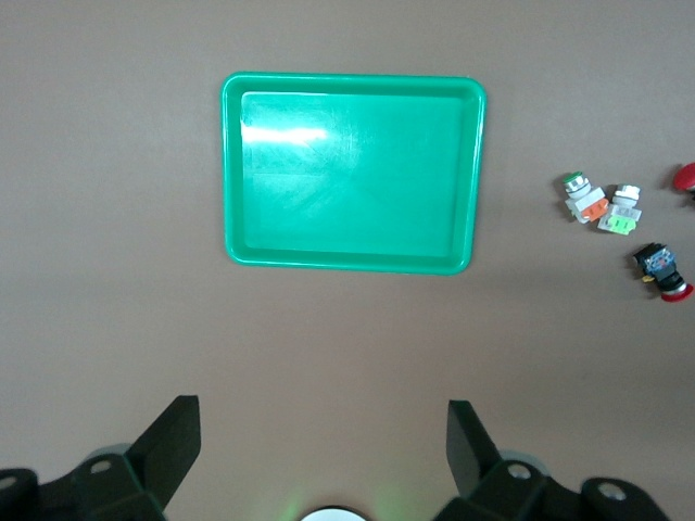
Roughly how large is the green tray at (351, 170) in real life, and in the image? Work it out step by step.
Physical size: about 33.6 cm
Edges: (223, 170), (477, 176)
Size in the image = sqrt((477 - 223)^2 + (176 - 170)^2) = 254 px
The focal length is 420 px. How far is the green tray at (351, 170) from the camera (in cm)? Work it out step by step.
Distance from the camera = focal length * physical size / size in the image = 420 * 33.6 / 254 = 55.6 cm
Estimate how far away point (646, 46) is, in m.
0.519
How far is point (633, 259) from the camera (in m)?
0.585
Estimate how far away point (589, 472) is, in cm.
66.6
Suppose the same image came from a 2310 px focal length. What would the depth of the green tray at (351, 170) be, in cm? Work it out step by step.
Distance from the camera = focal length * physical size / size in the image = 2310 * 33.6 / 254 = 305.6 cm
